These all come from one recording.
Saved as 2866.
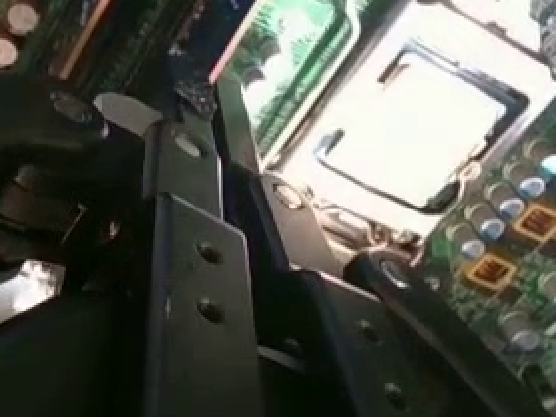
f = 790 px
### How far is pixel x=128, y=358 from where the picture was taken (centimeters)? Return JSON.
{"estimate_cm": 7.7}

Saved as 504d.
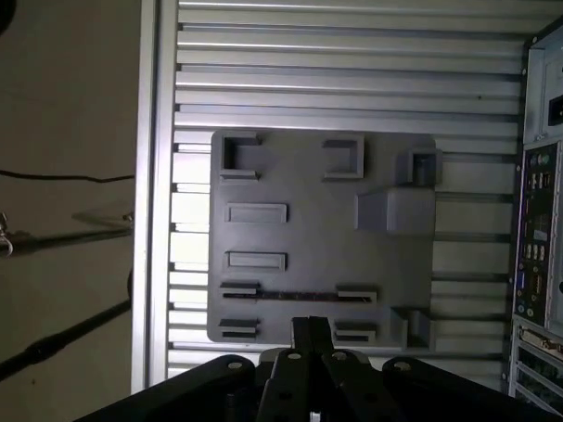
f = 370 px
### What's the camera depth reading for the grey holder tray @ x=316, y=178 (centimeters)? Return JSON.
{"estimate_cm": 35.5}

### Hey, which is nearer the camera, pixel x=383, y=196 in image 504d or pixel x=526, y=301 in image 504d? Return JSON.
{"estimate": "pixel x=383, y=196 in image 504d"}

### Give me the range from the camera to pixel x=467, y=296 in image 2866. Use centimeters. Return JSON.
{"estimate_cm": 23.2}

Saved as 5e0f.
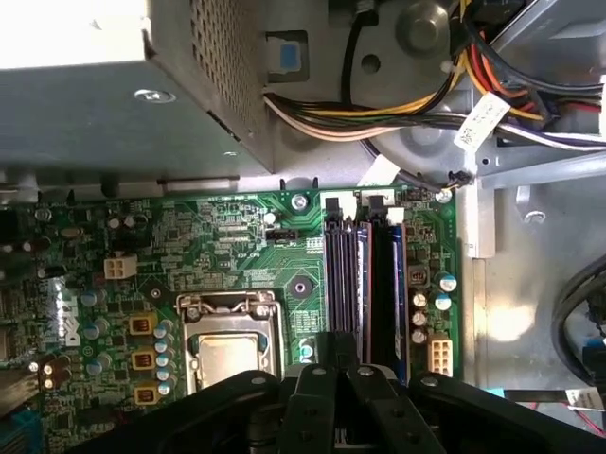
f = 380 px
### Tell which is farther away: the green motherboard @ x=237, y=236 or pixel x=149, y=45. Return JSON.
{"estimate": "green motherboard @ x=237, y=236"}

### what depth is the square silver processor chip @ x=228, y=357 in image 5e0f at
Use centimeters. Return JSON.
{"estimate_cm": 18.9}

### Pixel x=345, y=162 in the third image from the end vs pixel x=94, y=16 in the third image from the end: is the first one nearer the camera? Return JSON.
{"estimate": false}

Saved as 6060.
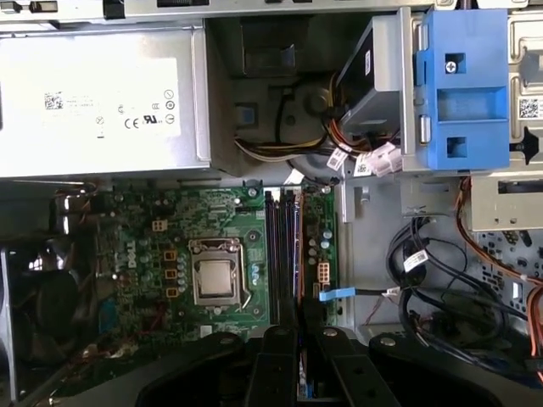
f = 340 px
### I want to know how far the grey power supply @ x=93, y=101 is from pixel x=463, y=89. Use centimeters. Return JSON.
{"estimate_cm": 19.8}

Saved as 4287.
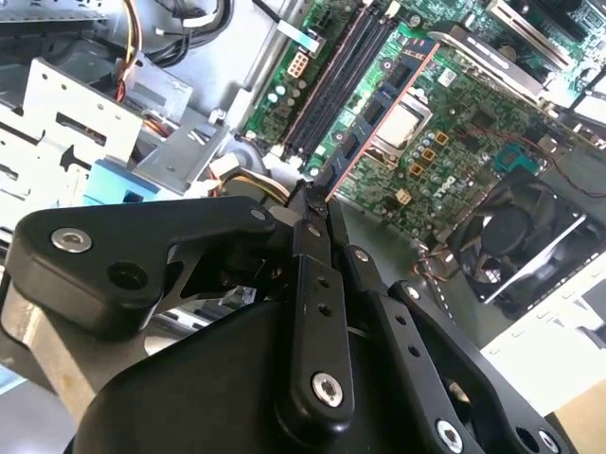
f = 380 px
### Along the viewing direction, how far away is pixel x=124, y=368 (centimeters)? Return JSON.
{"estimate_cm": 6.4}

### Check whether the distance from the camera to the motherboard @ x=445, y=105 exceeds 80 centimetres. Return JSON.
{"estimate": false}

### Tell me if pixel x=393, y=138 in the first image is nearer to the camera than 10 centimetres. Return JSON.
{"estimate": false}

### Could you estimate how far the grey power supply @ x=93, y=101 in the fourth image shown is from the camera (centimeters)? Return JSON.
{"estimate_cm": 18.3}

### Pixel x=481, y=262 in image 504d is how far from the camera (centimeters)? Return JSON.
{"estimate_cm": 36.1}

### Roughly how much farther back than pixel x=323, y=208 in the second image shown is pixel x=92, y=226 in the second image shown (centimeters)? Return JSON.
{"estimate_cm": 82.6}

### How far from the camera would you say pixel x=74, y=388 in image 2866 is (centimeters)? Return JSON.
{"estimate_cm": 7.4}

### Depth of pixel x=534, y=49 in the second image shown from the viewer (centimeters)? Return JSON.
{"estimate_cm": 34.8}

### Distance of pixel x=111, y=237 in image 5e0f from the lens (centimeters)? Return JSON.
{"estimate_cm": 19.1}

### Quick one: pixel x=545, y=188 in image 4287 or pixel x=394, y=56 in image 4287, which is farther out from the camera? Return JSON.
{"estimate": "pixel x=394, y=56 in image 4287"}

